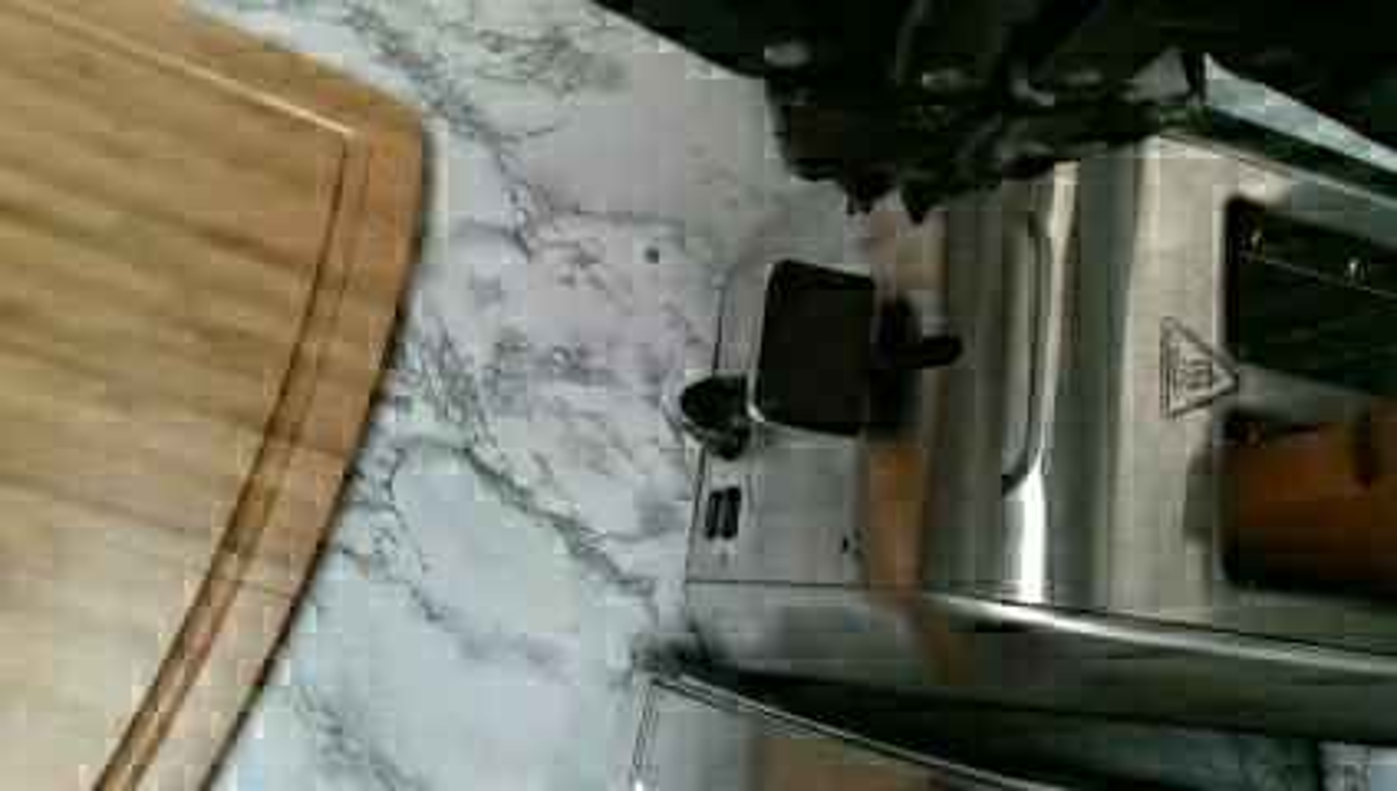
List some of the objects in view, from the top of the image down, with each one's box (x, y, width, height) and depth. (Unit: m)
wooden cutting board: [0, 0, 422, 791], 0.318 m
silver metal appliance: [685, 132, 712, 610], 0.209 m

